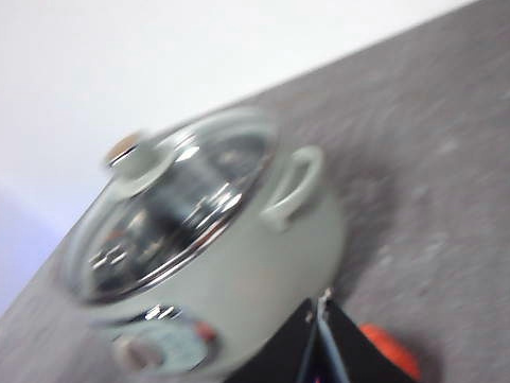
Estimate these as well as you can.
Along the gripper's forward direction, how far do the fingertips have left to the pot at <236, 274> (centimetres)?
19.9 centimetres from the fingertips.
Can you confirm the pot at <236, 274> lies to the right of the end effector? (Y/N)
N
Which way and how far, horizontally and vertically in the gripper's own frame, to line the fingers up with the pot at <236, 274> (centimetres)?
Go 5.9 centimetres to the left and 9.4 centimetres down.
